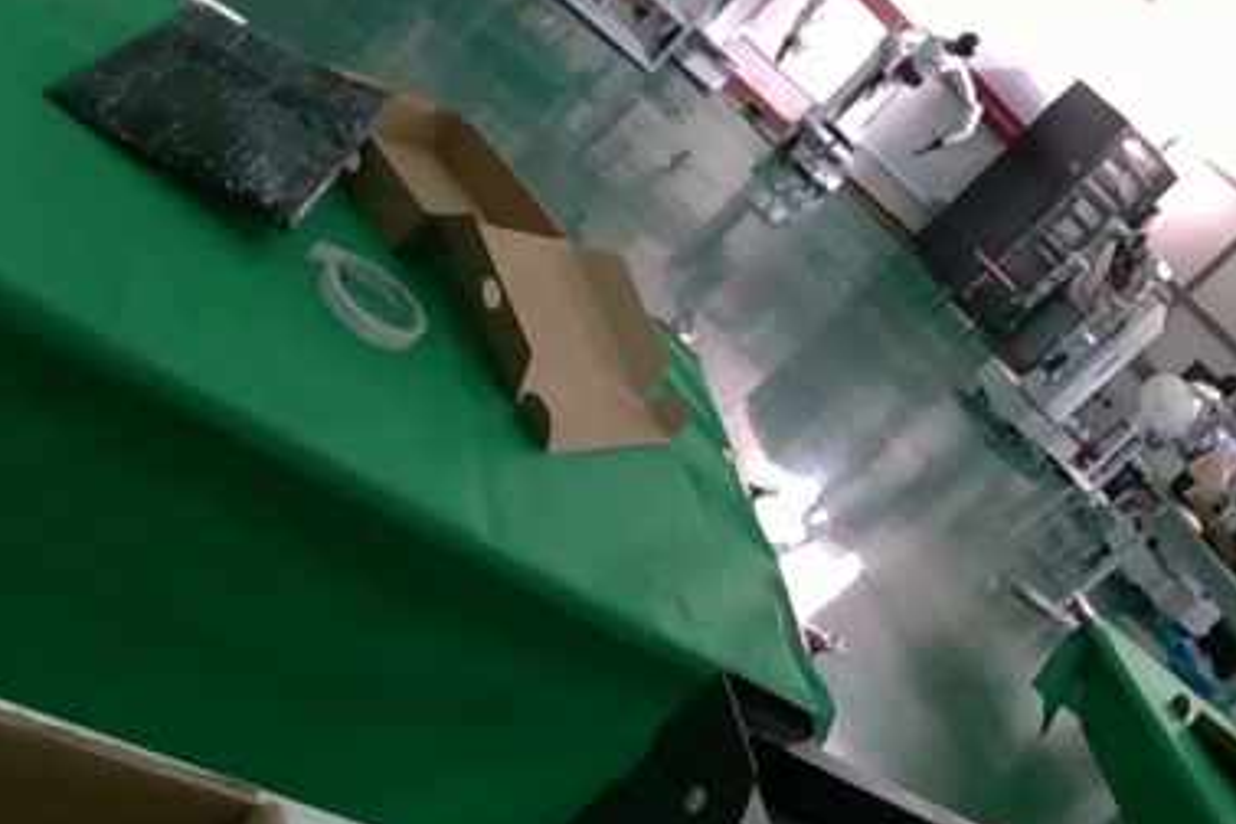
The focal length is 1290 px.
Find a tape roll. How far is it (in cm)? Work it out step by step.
Location: (364, 295)
Opposite edges: (313, 246), (412, 345)
Apparent size = sqrt((412 - 313)^2 + (345 - 246)^2) = 140 px
Physical size: about 10.5 cm
Distance from the camera = focal length * physical size / apparent size = 1290 * 10.5 / 140 = 96.8 cm
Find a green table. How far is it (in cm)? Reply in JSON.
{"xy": [53, 423], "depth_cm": 71.7}
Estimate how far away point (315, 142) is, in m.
1.01
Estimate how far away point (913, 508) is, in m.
5.09
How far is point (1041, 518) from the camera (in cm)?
646.5
